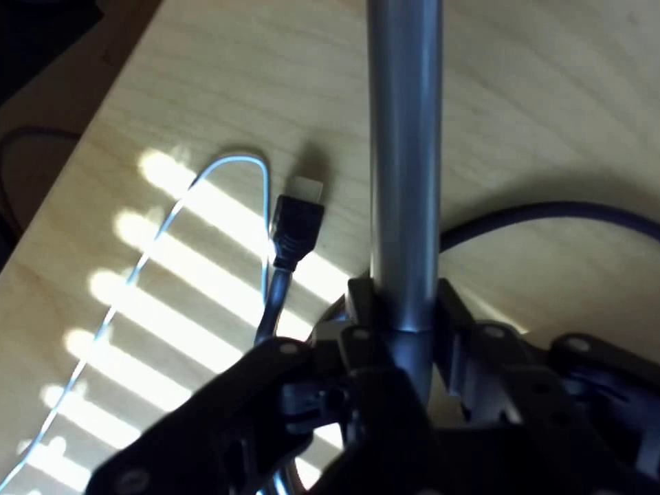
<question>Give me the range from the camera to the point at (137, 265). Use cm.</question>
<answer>22.1</answer>
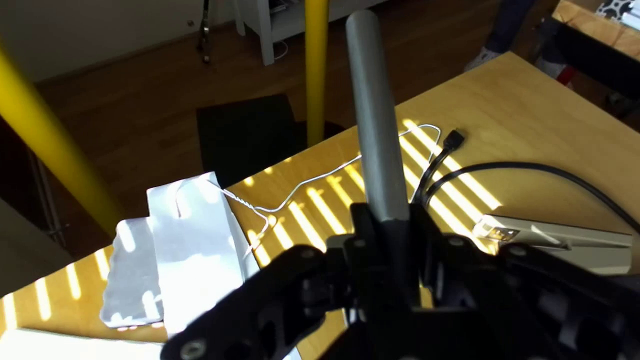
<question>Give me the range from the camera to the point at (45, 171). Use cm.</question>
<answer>143.2</answer>
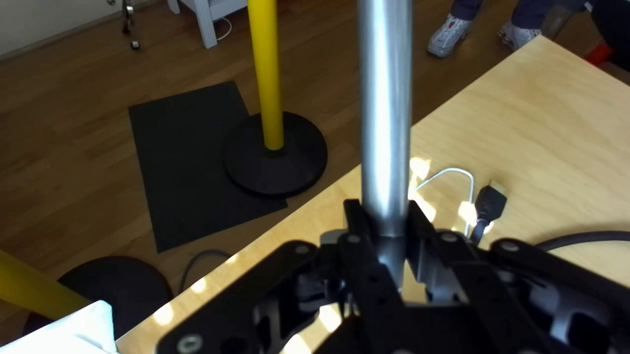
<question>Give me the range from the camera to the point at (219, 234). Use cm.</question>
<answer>108.4</answer>
